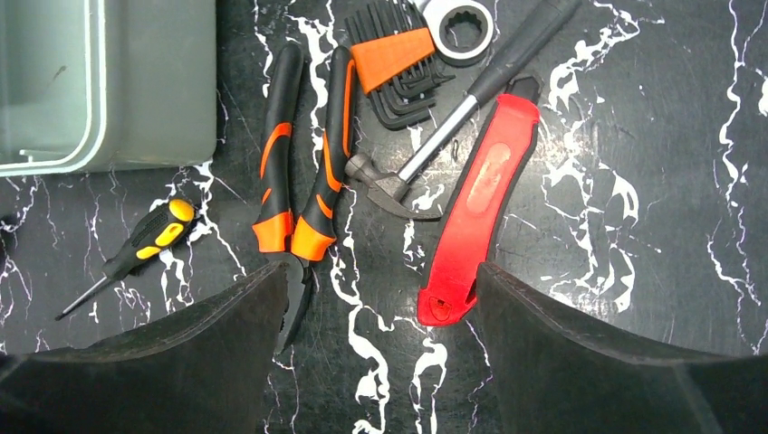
[request] By how much, and which way, is the hammer near (382,193) off to the side of the gripper? In meters, please.
[reply] right: 0.002 metres
[request] Along the gripper's pointing direction, how far is the fingertip plane from the hammer near (382,193)? In meters, please.
[reply] 0.085 metres
